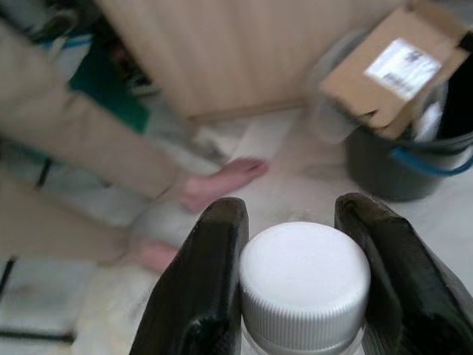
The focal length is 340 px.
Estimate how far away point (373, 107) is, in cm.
55.7
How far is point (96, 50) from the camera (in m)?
0.906
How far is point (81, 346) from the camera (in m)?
0.780
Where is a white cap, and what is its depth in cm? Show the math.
Location: (306, 274)
Opposite edges: (242, 292), (368, 292)
Size in the image = 368 - 242 = 126 px
True size ≈ 2.5 cm
Depth = focal length × true size / size in the image = 340 × 2.5 / 126 = 6.7 cm
